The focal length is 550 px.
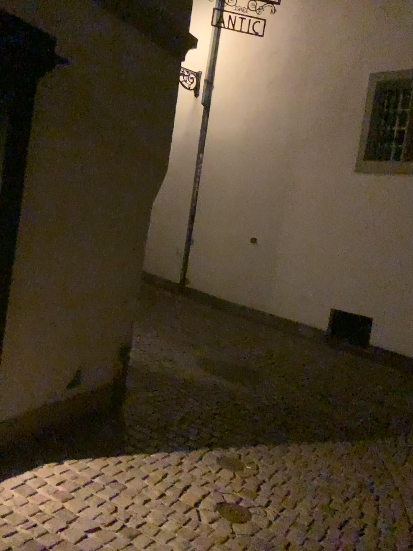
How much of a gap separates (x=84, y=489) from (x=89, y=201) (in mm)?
1783

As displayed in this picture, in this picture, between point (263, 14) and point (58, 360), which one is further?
point (263, 14)

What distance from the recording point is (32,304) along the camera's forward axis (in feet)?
11.1

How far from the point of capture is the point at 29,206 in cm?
323

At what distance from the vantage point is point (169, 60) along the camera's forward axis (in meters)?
4.17

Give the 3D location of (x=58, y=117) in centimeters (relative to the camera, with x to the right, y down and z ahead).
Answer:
(-90, -96, 329)

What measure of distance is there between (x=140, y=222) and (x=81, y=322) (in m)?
0.91

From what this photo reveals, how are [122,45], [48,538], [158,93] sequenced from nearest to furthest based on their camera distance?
1. [48,538]
2. [122,45]
3. [158,93]

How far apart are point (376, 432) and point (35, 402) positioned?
2845 millimetres

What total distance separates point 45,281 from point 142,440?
1.29 metres

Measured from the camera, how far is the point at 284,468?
3.78m

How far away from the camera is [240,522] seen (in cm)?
304

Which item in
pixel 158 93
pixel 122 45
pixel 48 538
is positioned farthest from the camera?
pixel 158 93

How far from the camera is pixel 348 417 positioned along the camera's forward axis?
497 cm

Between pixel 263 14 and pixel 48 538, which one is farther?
pixel 263 14

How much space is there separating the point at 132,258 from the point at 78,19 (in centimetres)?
174

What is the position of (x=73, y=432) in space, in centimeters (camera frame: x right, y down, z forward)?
(-89, 106, 375)

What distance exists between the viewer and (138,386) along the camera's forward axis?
4810 mm

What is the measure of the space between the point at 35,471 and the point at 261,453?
1580 millimetres

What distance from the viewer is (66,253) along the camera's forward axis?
3579mm

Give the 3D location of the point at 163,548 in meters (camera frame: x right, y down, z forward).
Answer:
(-0.21, 1.31, 2.71)

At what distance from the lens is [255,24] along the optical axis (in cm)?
442
